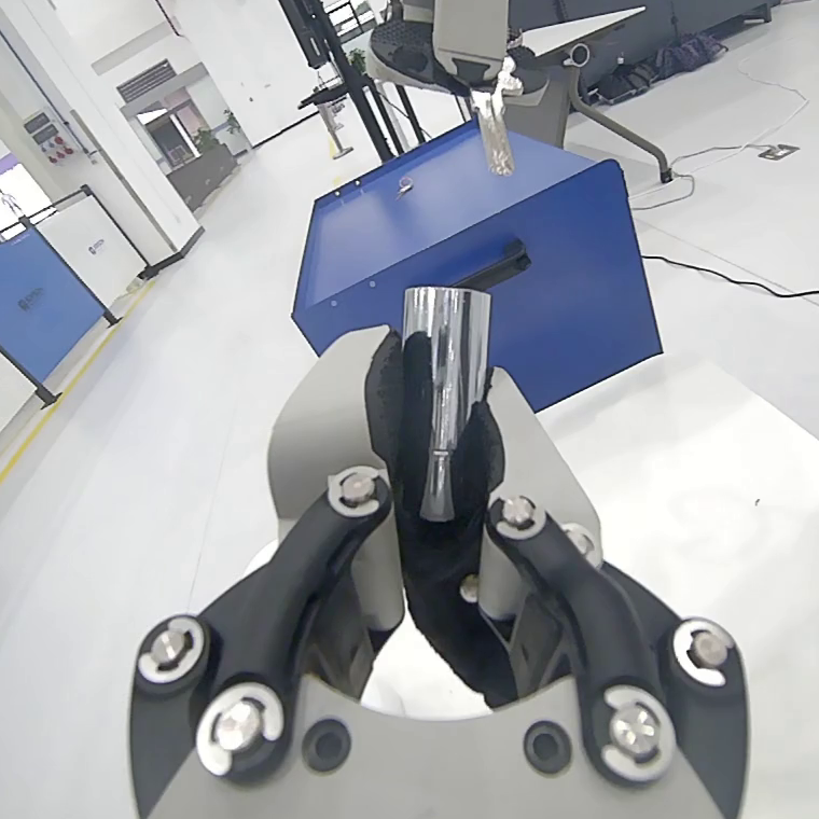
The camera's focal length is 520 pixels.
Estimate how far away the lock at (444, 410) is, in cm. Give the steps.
True size ~ 5.0 cm
Opposite edges: (441, 521), (448, 287)
Size in the image = sqrt((448 - 441)**2 + (521 - 287)**2) = 234 px
Depth = focal length * true size / size in the image = 520 * 5.0 / 234 = 11.1 cm
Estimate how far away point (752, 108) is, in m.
2.839
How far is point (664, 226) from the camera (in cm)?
219.1
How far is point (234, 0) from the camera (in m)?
5.757
